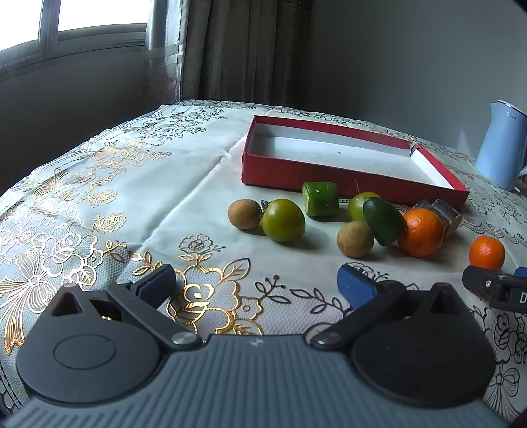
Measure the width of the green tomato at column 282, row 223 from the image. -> 3.3 cm
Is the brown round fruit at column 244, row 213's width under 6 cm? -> yes
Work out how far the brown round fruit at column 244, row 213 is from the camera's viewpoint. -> 18.9 cm
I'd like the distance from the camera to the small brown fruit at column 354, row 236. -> 17.2 cm
